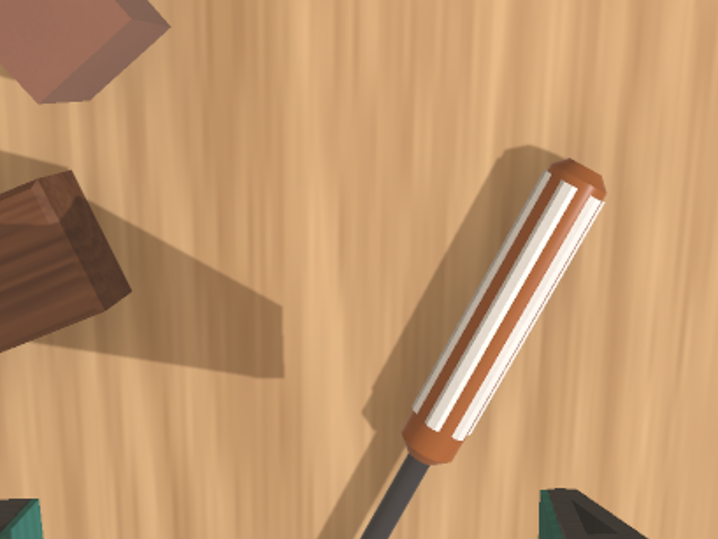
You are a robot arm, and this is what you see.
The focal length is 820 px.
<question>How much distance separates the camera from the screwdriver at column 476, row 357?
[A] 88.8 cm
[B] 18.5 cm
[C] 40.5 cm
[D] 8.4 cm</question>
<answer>B</answer>
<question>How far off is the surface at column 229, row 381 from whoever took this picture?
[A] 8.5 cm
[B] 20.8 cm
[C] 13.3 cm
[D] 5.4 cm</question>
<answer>B</answer>
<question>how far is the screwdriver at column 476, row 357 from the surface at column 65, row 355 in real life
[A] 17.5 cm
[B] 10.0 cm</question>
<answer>B</answer>
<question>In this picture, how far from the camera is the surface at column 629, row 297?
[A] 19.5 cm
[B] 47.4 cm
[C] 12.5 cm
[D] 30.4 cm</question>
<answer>A</answer>
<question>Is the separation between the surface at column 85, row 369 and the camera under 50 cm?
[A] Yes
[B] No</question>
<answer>A</answer>
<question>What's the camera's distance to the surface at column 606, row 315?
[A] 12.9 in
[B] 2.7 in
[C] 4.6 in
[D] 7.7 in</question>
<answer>D</answer>
